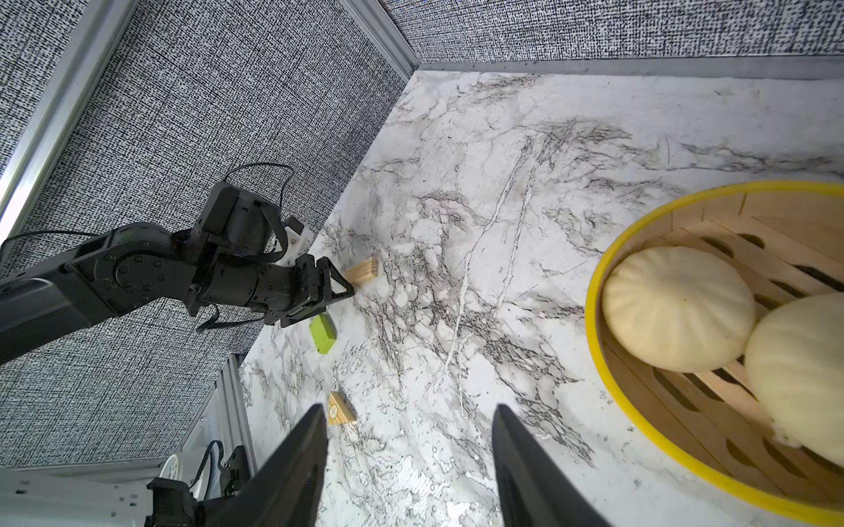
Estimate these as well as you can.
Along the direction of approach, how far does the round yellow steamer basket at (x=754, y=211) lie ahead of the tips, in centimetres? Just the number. 12.0
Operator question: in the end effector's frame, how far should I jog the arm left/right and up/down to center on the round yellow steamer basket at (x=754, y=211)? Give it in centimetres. right 22.8; up 2.3
